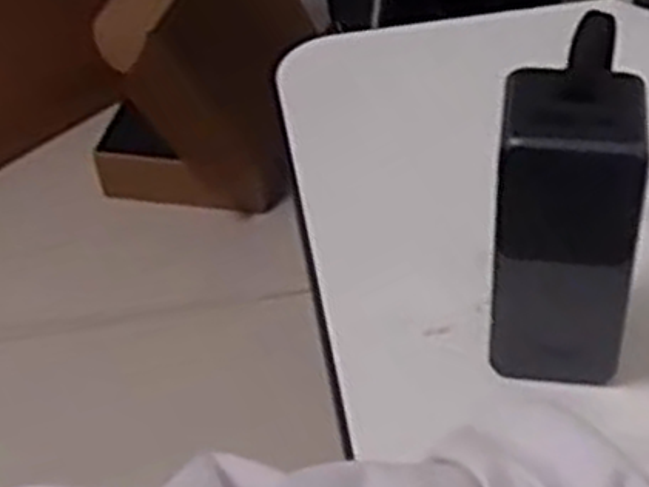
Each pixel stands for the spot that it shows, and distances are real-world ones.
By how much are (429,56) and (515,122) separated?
0.298m

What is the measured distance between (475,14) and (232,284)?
846 mm

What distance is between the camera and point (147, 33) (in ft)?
4.713

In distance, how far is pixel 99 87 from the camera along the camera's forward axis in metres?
1.604

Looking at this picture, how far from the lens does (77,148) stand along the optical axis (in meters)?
1.619

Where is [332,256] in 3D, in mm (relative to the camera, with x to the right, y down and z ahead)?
(5, 8, 745)

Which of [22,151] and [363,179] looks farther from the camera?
[22,151]

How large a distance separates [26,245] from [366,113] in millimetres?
998

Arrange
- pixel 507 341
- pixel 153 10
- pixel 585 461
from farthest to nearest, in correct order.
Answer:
pixel 153 10
pixel 507 341
pixel 585 461

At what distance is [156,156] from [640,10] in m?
1.000

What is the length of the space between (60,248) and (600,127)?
1286 millimetres

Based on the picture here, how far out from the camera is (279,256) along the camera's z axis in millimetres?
1456

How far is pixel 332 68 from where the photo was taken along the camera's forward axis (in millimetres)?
685

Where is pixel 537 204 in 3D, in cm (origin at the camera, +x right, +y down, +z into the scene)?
(7.8, -1.4, 41.6)

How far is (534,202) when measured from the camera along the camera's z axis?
41.6cm

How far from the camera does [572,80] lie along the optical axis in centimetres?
41.7

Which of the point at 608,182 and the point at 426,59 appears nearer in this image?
the point at 608,182

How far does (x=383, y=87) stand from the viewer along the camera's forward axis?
2.286ft

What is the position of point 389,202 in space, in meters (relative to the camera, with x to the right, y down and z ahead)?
(0.042, -0.027, 0.743)

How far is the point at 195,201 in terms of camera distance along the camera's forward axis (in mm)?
1598

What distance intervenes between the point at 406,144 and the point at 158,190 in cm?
92.2

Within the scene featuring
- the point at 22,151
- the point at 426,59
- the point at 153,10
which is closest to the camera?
the point at 426,59
